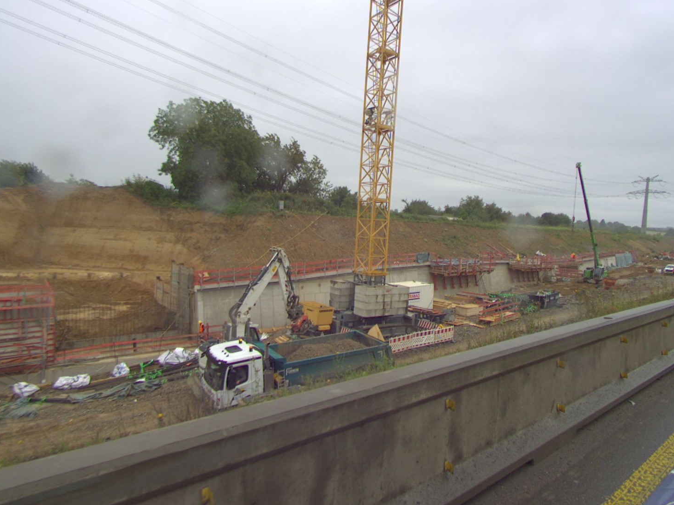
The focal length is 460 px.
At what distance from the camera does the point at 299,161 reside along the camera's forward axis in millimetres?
71767

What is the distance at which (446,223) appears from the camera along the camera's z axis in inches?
3011

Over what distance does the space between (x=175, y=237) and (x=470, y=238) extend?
45.9 meters

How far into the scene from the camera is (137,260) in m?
49.6

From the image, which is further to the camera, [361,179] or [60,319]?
[60,319]

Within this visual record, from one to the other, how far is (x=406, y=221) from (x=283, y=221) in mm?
22857

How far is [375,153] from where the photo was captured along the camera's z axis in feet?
103

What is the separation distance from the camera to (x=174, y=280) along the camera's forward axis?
130 ft

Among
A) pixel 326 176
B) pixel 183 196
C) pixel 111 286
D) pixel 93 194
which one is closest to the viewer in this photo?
pixel 111 286

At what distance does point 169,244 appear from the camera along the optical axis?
51.4 metres

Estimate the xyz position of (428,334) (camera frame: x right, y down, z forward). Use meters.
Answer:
(5.99, 5.20, 30.69)

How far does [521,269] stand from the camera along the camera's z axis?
7081 cm

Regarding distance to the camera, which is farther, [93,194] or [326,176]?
[326,176]

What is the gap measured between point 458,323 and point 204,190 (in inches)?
1524

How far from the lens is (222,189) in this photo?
195 ft

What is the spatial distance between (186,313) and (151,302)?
700 centimetres

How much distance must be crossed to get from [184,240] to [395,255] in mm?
24974

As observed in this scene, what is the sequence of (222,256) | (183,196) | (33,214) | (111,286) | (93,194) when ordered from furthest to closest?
(183,196) > (93,194) > (33,214) > (111,286) > (222,256)

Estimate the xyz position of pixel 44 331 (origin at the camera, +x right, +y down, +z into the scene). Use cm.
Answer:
(-1868, 486, 2863)

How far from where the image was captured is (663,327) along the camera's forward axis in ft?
18.2

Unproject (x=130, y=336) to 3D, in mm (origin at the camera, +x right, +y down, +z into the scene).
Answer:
(-15620, 6154, 34224)

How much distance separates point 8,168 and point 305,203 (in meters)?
46.9

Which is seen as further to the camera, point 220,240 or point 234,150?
point 234,150
